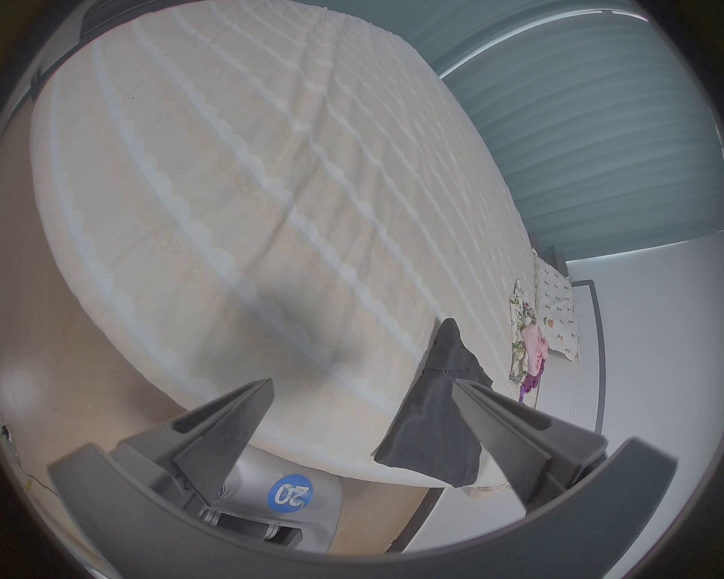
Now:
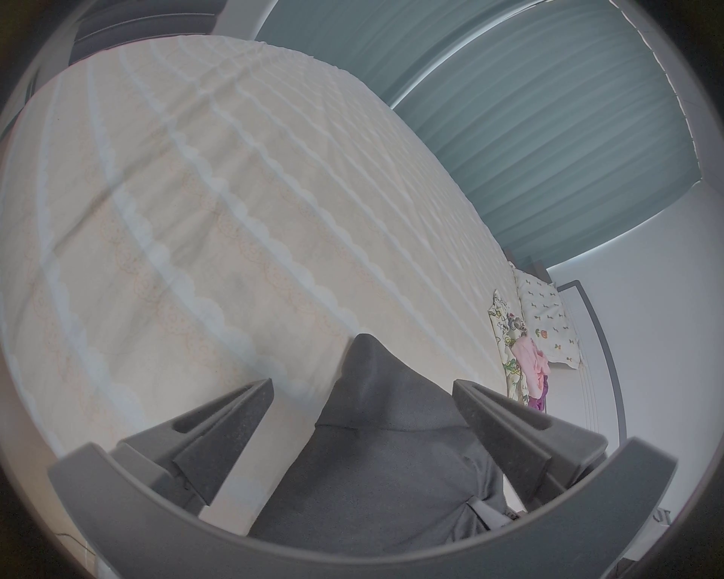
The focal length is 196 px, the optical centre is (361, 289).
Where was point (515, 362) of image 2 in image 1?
[522, 343]
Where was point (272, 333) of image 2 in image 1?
[406, 318]
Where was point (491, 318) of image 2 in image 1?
[510, 305]
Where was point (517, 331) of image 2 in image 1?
[528, 319]
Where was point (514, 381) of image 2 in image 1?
[518, 358]
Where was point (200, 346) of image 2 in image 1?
[377, 329]
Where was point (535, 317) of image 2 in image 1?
[546, 306]
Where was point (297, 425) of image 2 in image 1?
[414, 370]
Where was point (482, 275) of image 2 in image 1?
[509, 266]
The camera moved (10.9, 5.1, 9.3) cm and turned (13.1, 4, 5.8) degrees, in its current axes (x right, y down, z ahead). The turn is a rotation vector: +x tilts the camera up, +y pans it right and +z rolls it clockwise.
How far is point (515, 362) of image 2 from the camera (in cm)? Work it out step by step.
Match in image 1: (522, 343)
Lens distortion: too large to triangulate
Depth by eye ≈ 41.3 cm
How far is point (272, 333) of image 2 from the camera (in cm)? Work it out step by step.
Match in image 1: (406, 318)
Lens distortion: small
With the camera's turn undone = (406, 318) rotated by (-13.1, -4, -5.8) degrees = (399, 361)
Parallax in x = 399 - 272 = 127 px
Pixels from centre = 399 - 361 = 38 px
Depth = (focal length * move right - pixels from centre * move ahead) / parallax = (196 * 10.9 - 38 * 9.3) / 127 = (2136.4 - 353.4) / 127 = 1783 / 127 = 14.0 cm
